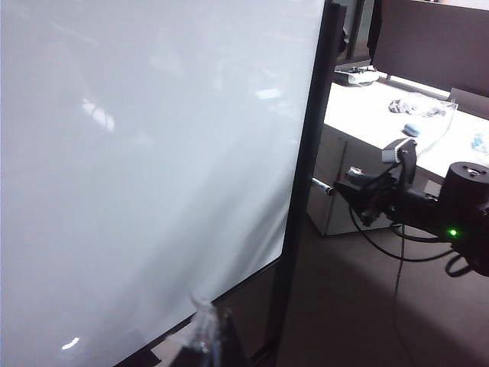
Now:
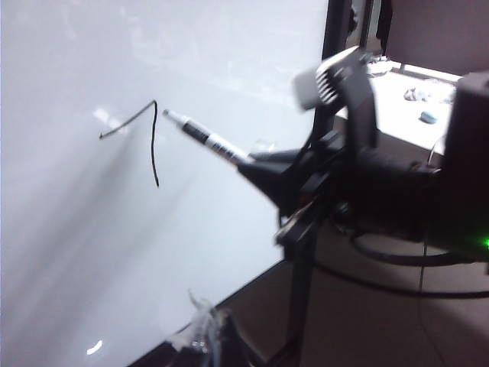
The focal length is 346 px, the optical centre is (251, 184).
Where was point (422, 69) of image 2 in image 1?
[407, 81]
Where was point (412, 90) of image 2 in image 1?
[397, 102]
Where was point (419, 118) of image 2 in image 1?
[402, 131]
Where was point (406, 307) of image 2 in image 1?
[379, 312]
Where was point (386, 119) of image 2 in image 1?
[371, 130]
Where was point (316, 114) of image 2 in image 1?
[307, 123]
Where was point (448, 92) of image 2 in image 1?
[431, 106]
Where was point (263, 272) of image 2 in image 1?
[246, 274]
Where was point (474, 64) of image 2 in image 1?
[457, 80]
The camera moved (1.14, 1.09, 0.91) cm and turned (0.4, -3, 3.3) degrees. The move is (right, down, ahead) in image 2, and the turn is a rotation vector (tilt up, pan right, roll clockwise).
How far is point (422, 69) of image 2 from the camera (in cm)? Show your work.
Same point in image 1: (407, 81)
Lens distortion: small
Without the rotation = (407, 81) rotated by (-0.4, 3, -3.3) degrees = (423, 72)
Shift in y = 72 - 69 = 3 px, too small to triangulate
Estimated depth ≈ 158.0 cm
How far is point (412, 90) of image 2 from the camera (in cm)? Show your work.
Same point in image 1: (397, 102)
Lens distortion: small
Without the rotation = (397, 102) rotated by (-0.4, 3, -3.3) degrees = (413, 94)
Shift in y = 94 - 90 = 4 px, too small to triangulate
Estimated depth ≈ 133.2 cm
